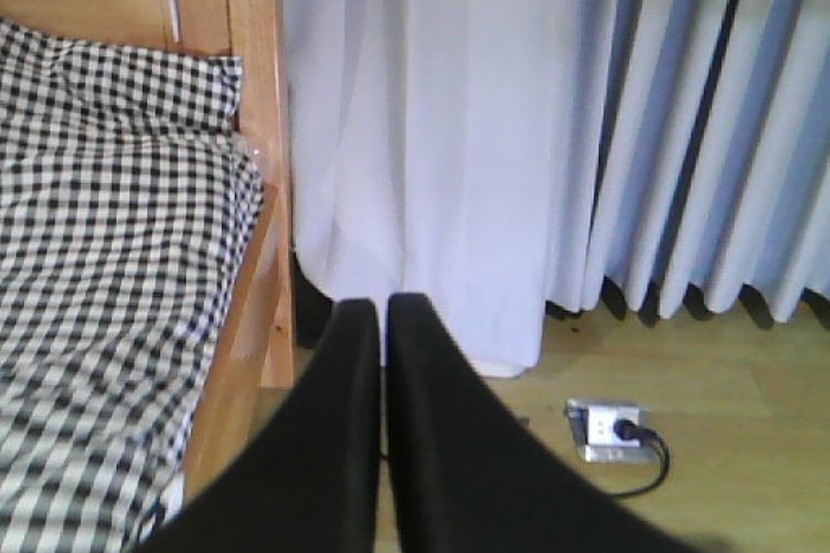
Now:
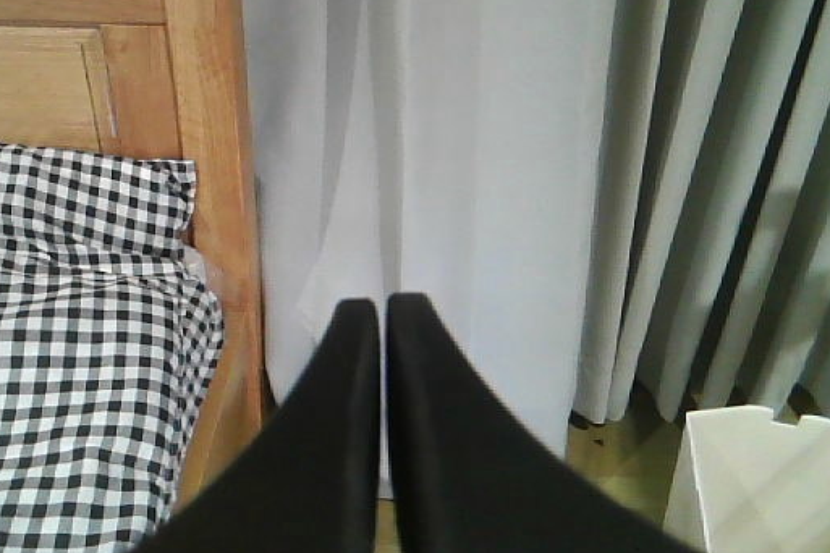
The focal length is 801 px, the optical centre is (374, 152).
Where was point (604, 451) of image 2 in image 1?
[579, 338]
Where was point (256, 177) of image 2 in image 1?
[288, 80]
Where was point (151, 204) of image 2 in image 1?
[207, 91]
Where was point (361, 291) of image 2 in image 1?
[372, 181]
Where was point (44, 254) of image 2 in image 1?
[125, 124]
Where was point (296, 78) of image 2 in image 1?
out of view
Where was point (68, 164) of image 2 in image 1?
[143, 57]
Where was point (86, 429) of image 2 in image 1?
[171, 229]
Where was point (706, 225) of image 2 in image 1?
[662, 136]
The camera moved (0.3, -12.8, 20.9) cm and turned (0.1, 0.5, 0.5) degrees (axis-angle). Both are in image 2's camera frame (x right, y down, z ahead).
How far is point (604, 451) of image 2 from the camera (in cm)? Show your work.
Match in image 1: (579, 338)
Lens distortion: small
Without the rotation = (579, 338) rotated by (-0.1, -0.5, -0.5) degrees = (573, 337)
Shift in y = 337 − 451 = -114 px
Pixels from centre = 337 − 152 = 185 px
Depth = (focal length × move down − pixels from centre × move ahead) / shift = (801 × (-12.8) − 185 × 20.9) / (-114) = (-10252.8 − 3866.5) / (-114) = -14119.3 / (-114) = 123.9 cm
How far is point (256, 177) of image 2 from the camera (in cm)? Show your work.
Match in image 1: (288, 80)
Lens distortion: small
Without the rotation = (288, 80) rotated by (-0.1, -0.5, -0.5) degrees = (280, 82)
Shift in y = 82 − 177 = -95 px
Pixels from centre = 82 − 152 = -70 px
Depth = (focal length × move down − pixels from centre × move ahead) / shift = (801 × (-12.8) − (-70) × 20.9) / (-95) = (-10252.8 − (-1463)) / (-95) = -8789.8 / (-95) = 92.5 cm
